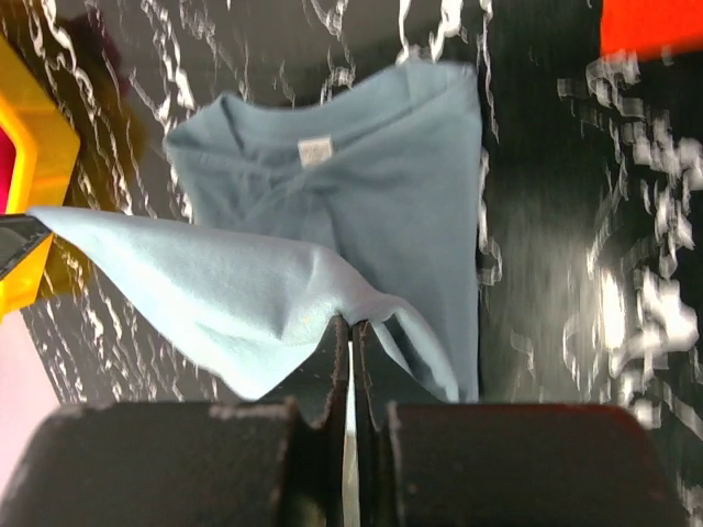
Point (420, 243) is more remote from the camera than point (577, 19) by 7.0 cm.
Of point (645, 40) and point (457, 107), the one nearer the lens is point (645, 40).
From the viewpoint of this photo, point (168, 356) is 48.9 cm away.
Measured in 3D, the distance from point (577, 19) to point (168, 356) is 48.2 cm.
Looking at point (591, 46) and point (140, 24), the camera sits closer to point (591, 46).
